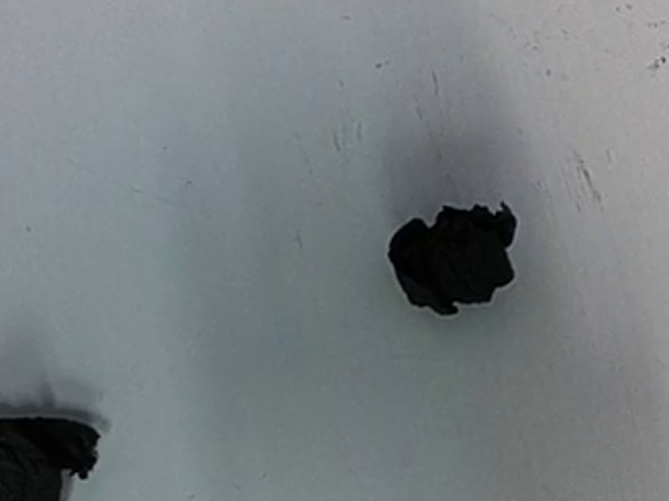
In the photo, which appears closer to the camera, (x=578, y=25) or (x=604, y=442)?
(x=604, y=442)

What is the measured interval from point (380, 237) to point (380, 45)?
0.071 m

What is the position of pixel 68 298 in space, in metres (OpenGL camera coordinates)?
(-0.100, -0.017, -0.250)

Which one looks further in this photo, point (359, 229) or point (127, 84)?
point (127, 84)

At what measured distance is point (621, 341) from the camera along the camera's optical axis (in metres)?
0.216

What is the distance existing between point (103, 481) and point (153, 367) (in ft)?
0.154

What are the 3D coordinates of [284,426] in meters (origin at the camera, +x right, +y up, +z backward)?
(-0.017, -0.059, -0.228)

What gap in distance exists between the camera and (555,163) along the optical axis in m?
0.230

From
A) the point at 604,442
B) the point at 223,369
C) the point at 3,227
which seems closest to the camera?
the point at 604,442

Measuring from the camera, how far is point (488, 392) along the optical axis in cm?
22.0

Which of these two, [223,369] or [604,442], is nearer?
[604,442]

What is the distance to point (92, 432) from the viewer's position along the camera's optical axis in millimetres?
235

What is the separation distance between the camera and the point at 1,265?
0.848 ft

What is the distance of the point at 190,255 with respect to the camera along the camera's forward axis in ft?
0.804

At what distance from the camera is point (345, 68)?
0.249 meters

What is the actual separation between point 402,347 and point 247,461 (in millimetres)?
65

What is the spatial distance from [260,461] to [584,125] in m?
0.160

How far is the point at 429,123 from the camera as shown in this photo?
0.786 ft

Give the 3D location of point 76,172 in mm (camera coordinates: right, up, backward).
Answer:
(-99, 32, -260)

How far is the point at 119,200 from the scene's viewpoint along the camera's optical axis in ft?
0.833

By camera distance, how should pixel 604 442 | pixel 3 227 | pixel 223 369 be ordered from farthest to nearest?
pixel 3 227 → pixel 223 369 → pixel 604 442

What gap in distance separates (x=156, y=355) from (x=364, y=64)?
0.128 m

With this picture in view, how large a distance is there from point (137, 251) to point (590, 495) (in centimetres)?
17.9
